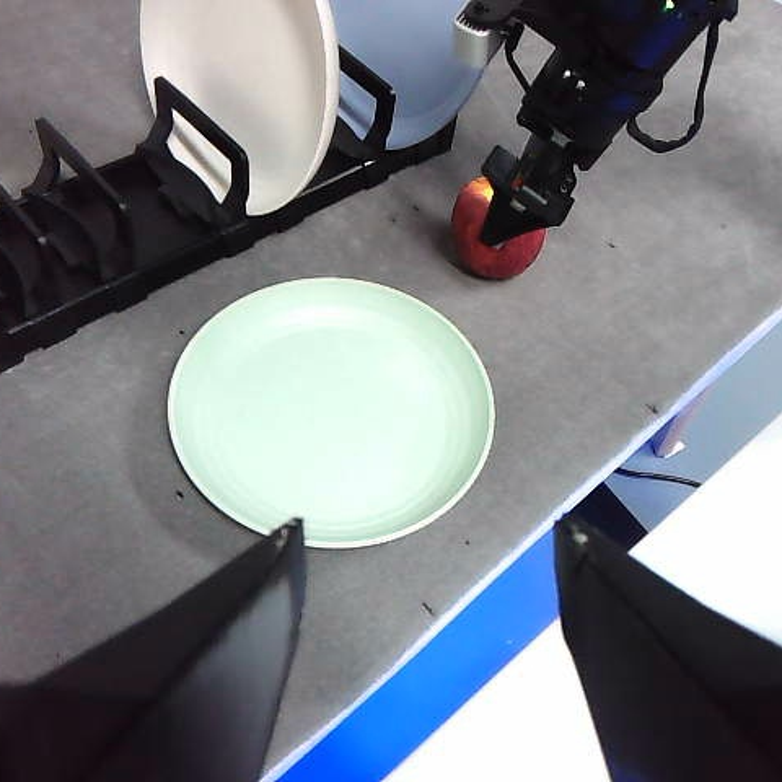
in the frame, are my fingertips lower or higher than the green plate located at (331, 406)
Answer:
The fingertips are lower in the frame.
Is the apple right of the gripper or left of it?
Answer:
Right, judging by the image.
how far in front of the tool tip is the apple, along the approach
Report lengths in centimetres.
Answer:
It's 43.6 cm.
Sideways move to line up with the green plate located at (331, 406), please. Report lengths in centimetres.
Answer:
Roughly 6.4 cm left for the green plate.
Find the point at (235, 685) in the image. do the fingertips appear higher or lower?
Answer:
The fingertips are higher in the image.
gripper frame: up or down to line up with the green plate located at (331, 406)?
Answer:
The gripper should go down.
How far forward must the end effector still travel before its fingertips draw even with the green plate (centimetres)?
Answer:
32.9 cm ahead.
